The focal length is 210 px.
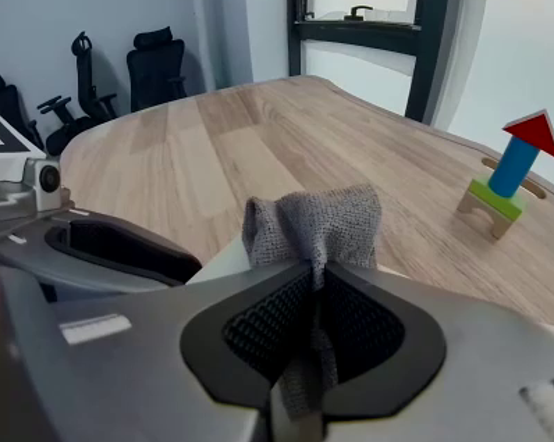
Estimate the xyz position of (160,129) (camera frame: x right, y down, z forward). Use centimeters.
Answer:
(-25.7, -17.8, 40.9)

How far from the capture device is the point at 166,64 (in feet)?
4.21

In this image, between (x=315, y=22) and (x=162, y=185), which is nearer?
(x=162, y=185)

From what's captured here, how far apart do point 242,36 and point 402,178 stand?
128.6cm

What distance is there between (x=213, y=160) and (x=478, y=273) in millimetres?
352

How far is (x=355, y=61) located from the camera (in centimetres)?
69.2

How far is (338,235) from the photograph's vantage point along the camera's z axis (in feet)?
0.36

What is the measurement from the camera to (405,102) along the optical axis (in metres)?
0.59

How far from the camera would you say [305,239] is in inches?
4.44

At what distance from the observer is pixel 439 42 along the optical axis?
32.0cm

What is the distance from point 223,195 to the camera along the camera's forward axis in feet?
0.85

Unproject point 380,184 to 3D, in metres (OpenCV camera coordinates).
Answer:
(0.126, -0.041, 0.234)

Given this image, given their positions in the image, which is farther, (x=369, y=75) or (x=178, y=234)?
(x=369, y=75)

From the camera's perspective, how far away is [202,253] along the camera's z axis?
0.21 metres

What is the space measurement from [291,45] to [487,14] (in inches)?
40.83

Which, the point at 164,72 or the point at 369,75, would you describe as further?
the point at 164,72

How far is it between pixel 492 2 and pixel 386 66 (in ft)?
1.43

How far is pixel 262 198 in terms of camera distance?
247 millimetres

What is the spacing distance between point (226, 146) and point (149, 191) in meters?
0.13

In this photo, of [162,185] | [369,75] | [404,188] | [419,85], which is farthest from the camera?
[369,75]

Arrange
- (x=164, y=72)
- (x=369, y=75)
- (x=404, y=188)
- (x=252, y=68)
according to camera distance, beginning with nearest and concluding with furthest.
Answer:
(x=404, y=188)
(x=369, y=75)
(x=252, y=68)
(x=164, y=72)

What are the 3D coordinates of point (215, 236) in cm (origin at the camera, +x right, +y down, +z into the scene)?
(-6.2, 1.7, 21.9)

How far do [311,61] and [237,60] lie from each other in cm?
54.7
